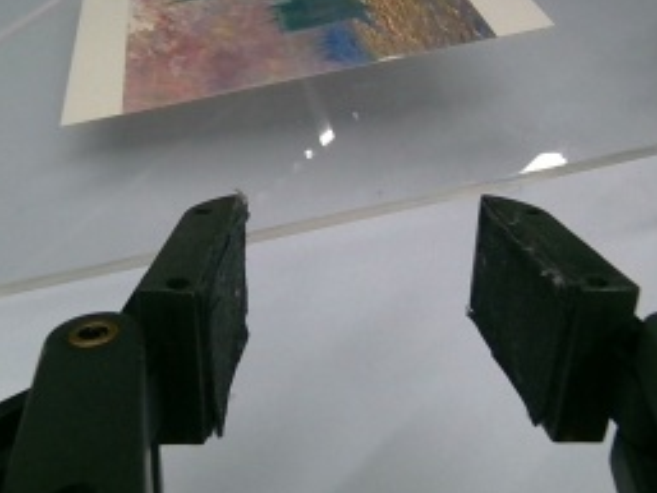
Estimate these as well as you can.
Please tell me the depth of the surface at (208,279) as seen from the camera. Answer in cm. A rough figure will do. 8 centimetres, roughly.
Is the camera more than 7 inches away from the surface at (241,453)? No
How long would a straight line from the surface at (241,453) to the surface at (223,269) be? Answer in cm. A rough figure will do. I get 8 centimetres.
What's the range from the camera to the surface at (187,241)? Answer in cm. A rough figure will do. About 9 centimetres from the camera.
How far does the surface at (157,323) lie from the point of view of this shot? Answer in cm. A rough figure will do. Around 8 centimetres.
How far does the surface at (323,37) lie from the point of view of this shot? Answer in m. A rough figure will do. 0.21 metres, roughly.
